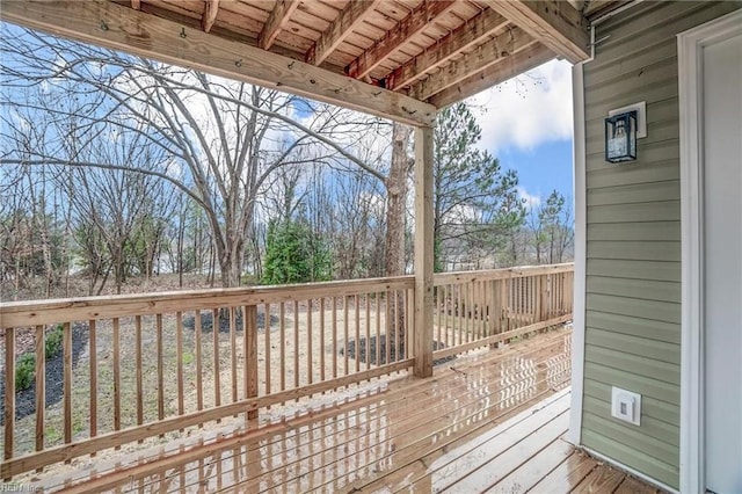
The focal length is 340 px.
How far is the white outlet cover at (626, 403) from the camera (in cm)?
186.5
